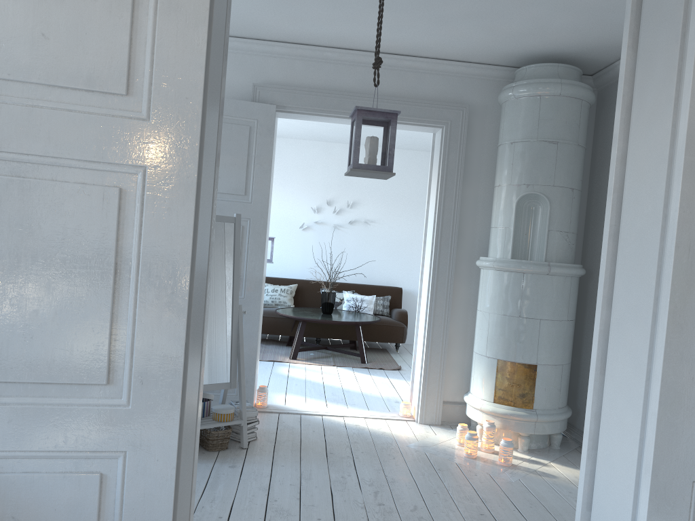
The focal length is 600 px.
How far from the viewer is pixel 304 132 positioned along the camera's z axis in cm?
801

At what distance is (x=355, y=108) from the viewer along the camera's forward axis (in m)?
2.94

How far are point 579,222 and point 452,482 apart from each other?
240cm

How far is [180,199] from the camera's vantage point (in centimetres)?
152

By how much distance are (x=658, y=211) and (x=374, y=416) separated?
3.40 meters

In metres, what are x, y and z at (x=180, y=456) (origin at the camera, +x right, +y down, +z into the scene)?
(-0.45, 0.50, 1.63)

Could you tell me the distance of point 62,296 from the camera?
1.47 metres

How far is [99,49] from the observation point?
1454 millimetres

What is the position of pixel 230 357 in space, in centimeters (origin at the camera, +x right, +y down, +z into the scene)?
(-76, 56, 390)

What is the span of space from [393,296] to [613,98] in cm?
450

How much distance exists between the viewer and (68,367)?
1.48 metres

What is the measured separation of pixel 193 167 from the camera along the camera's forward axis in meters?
1.52

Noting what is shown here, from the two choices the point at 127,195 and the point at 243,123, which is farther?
the point at 243,123

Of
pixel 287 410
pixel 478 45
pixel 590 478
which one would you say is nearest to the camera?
pixel 590 478

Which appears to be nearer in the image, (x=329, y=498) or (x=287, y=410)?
(x=329, y=498)

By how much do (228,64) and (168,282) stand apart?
344cm

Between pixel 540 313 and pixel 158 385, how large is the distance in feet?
10.5

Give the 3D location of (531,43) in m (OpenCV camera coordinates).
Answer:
(1.25, -1.55, 4.09)

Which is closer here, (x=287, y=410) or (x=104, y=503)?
(x=104, y=503)

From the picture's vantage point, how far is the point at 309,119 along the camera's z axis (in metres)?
4.76

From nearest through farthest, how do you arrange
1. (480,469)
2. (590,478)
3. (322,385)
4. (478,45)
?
(590,478)
(480,469)
(478,45)
(322,385)

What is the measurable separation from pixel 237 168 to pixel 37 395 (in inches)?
125

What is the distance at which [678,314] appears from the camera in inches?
63.8
